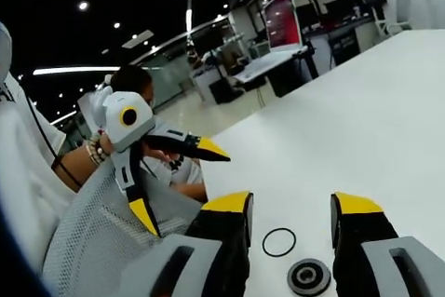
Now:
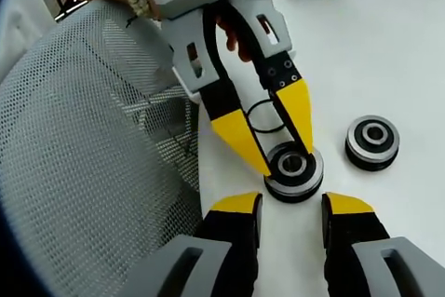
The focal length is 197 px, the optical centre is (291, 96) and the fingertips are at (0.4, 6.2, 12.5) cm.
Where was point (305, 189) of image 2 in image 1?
[318, 290]
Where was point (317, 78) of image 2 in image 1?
[312, 185]
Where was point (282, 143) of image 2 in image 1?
[298, 262]
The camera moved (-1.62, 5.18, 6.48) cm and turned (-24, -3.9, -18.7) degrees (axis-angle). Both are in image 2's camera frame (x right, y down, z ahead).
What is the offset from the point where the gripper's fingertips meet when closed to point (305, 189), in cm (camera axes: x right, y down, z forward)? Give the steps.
In image 1: (318, 290)
Lens distortion: too large to triangulate
Depth by eye ~ 11.4 cm
Right of the camera ~ 0.9 cm
Down from the camera ~ 5.8 cm
From the fingertips = (right, down, depth) - fingertips = (0.9, 5.8, 11.4) - (0.4, 6.2, 12.5) = (0.5, -0.4, -1.1) cm
Would the fingertips close on that exact spot? yes
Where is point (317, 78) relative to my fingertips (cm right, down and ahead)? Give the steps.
In image 1: (312, 185)
Lens distortion: too large to triangulate
Depth by eye ~ 22.0 cm
Right of the camera = (x - centre x) * depth / focal length = (317 - 291) * 22.0 / 197 = 2.9 cm
Down from the camera = (y - centre y) * depth / focal length = (78 - 96) * 22.0 / 197 = -2.0 cm
From the fingertips = (right, down, depth) - fingertips = (2.9, -2.0, 22.0) - (0.4, 6.2, 12.5) = (2.5, -8.2, 9.5) cm
Would the fingertips close on that exact spot? no
